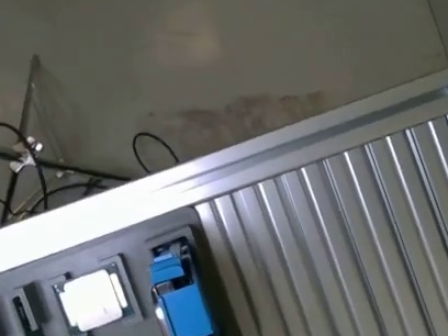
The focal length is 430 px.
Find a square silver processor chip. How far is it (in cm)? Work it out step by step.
Pixel: (92, 299)
Edge pixels: (64, 310), (122, 289)
Size in pixels = sqrt((122 - 64)^2 + (310 - 289)^2) = 62 px
Real size: about 4.9 cm
Distance = focal length * real size / size in pixels = 430 * 4.9 / 62 = 34.0 cm
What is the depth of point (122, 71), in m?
1.227
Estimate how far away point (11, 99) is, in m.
1.215
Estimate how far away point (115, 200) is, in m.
0.370
